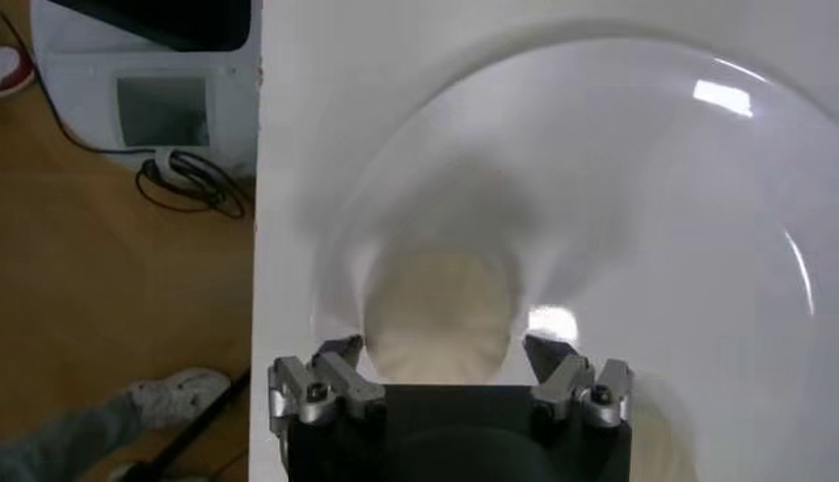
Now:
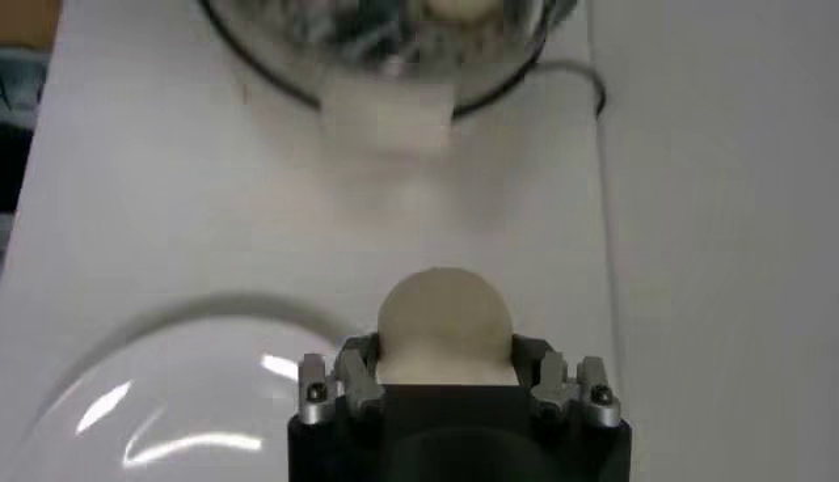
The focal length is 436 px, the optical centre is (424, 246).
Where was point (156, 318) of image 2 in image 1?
[471, 63]
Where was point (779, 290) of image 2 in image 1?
out of view
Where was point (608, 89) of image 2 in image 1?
out of view
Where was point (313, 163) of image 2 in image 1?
out of view
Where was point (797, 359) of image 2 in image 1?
out of view
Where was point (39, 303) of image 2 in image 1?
[315, 43]
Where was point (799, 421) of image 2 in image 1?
out of view
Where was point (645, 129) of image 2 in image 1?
out of view
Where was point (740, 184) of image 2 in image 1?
out of view
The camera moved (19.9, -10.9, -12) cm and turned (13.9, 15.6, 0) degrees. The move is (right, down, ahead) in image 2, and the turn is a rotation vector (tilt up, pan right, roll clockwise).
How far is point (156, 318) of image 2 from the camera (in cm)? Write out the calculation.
Match in image 1: (471, 63)
Lens distortion: small
Corrected for the turn = (471, 63) rotated by (-13.9, -15.6, 0) degrees = (352, 178)
Parallax in x = 352 - 156 = 196 px
Pixels from centre = 352 - 424 = -72 px
Depth = (focal length * move right - pixels from centre * move ahead) / parallax = (436 * 19.9 - (-72) * (-12)) / 196 = (8676.4 - 864) / 196 = 7812.4 / 196 = 39.9 cm
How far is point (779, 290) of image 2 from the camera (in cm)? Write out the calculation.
Match in image 1: out of view, so can't triangulate
Estimated depth: about 31.2 cm
